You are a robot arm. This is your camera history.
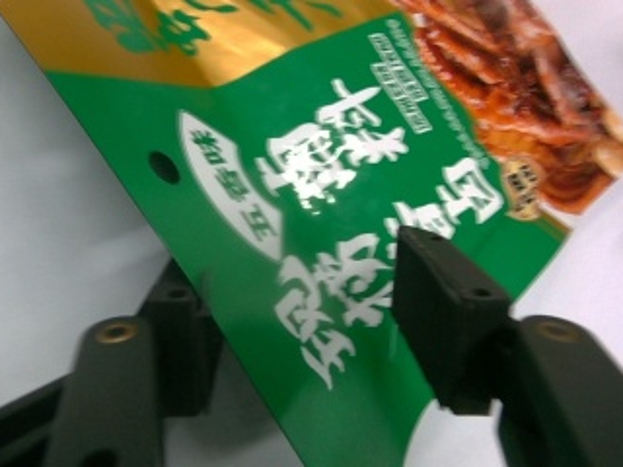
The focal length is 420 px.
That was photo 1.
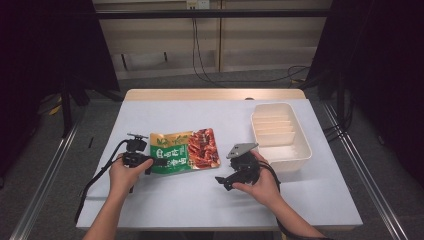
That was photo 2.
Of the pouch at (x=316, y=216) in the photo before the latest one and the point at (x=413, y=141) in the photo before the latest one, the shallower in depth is the pouch at (x=316, y=216) in the photo before the latest one.
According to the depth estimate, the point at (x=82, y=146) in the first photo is 10.1 centimeters from the camera.
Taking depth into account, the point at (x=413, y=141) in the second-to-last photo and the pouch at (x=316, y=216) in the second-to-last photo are 4.5 centimeters apart.
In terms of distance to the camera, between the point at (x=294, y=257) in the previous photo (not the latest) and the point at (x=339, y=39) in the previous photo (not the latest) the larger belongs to the point at (x=339, y=39) in the previous photo (not the latest).
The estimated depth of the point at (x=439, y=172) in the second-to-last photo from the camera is 14.0 centimeters.
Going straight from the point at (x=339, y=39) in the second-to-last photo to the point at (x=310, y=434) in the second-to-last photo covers 11.8 centimeters.
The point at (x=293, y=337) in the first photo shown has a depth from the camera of 8.7 centimeters.
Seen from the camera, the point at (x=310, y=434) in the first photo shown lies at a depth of 7.6 centimeters.
